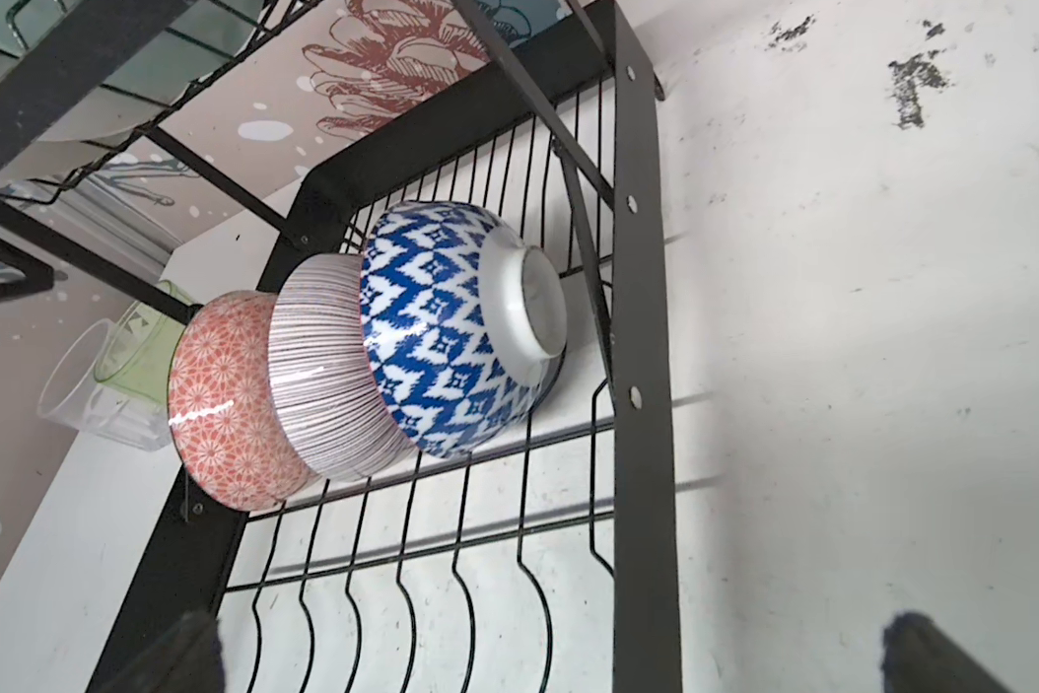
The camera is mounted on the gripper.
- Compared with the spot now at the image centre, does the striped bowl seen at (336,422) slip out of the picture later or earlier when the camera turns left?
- Later.
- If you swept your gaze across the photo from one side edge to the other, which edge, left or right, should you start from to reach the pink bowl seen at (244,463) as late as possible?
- Right.
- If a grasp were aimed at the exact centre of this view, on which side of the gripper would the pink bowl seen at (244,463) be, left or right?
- Left.
